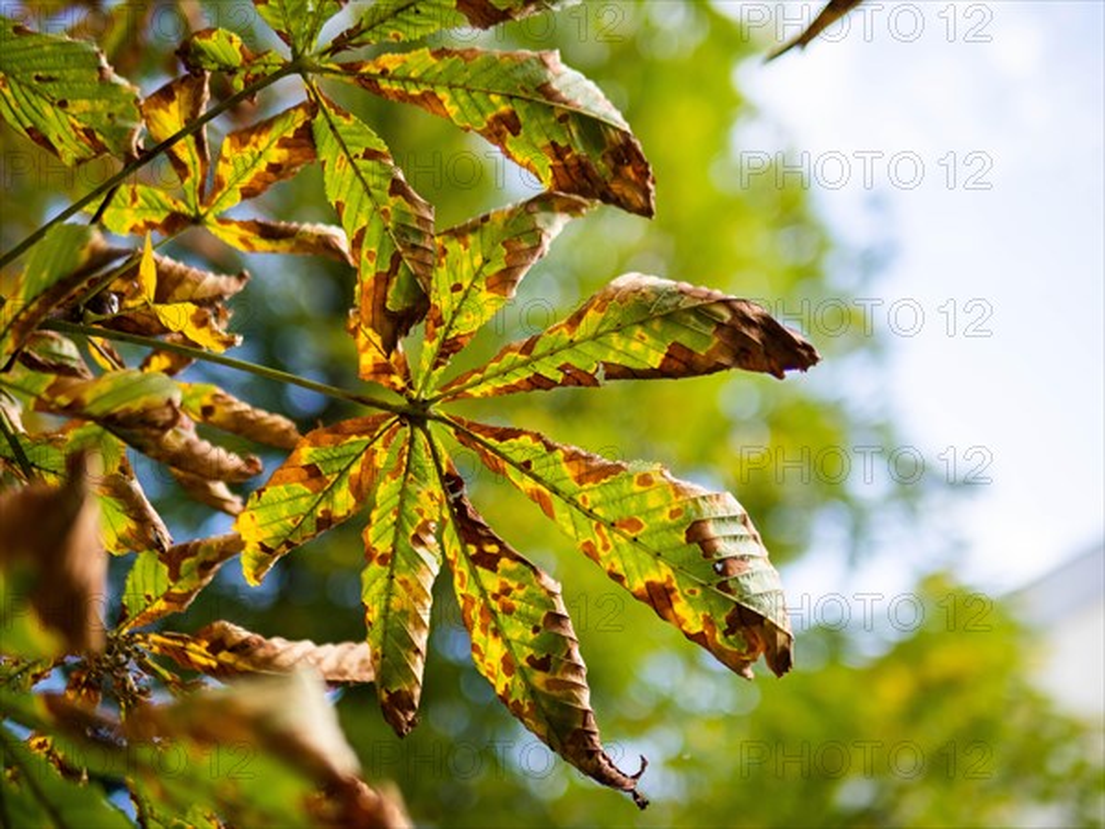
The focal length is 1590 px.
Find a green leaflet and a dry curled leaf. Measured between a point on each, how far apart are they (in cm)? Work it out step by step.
Green leaflet: pixel (643, 341), depth ~ 57.2 cm
Dry curled leaf: pixel (262, 654), depth ~ 60.4 cm
Difference across the image ~ 18.5 cm
Depth difference = 60.4 - 57.2 = 3.2 cm
Straight-line distance = sqrt(difference across the image**2 + depth difference**2) = sqrt(18.5**2 + 3.2**2) = 18.8 cm
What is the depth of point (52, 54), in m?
0.543
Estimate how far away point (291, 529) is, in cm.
59.6
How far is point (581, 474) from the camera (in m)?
0.588
